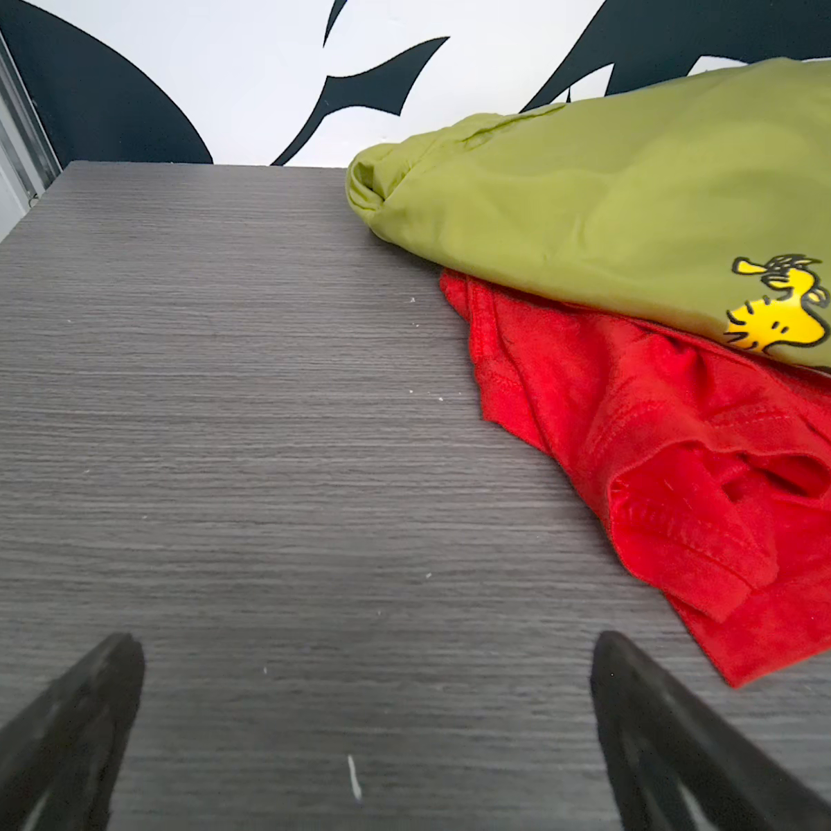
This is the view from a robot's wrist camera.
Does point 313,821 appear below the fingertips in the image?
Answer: yes
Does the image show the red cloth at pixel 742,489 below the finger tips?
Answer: no
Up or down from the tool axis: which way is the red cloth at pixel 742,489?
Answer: down
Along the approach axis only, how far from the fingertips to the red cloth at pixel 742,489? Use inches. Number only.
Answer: 3.2
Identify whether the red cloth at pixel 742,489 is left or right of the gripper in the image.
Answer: right
